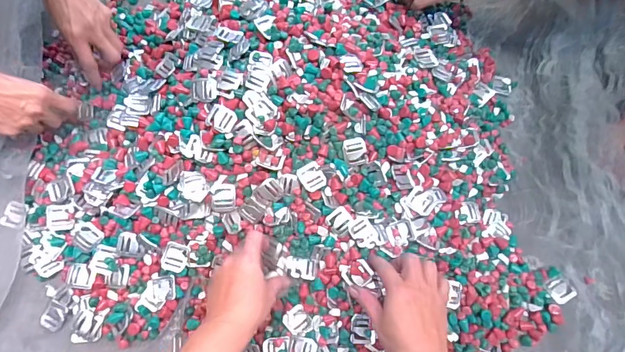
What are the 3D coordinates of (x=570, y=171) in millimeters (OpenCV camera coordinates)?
(329, -5, 488)

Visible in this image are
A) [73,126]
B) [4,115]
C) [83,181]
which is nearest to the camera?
[4,115]

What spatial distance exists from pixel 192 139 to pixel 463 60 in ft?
1.345

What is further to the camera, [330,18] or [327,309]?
[330,18]

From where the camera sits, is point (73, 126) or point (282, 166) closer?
point (282, 166)

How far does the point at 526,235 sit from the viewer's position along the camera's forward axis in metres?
0.510

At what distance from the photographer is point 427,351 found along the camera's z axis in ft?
1.224

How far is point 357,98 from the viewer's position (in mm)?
487

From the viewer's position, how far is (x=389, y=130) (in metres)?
0.503

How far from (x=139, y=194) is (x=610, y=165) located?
0.604m

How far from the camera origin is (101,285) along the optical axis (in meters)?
0.494

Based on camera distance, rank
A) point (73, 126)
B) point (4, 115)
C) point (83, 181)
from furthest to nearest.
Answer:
point (73, 126) > point (83, 181) > point (4, 115)

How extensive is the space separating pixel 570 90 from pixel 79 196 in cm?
67.9

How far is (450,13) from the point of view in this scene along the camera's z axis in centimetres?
62.5

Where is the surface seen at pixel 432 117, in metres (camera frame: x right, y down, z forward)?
(0.166, -0.082, 0.530)

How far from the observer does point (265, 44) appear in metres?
0.514

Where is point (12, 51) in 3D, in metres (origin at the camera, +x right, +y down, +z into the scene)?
(-0.416, -0.172, 0.530)

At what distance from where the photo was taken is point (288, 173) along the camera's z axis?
0.494 m

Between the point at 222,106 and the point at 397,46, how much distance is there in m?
0.263

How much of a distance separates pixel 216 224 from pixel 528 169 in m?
0.446

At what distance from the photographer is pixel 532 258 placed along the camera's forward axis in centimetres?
53.3

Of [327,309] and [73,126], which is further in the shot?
[73,126]

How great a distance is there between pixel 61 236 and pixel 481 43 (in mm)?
687
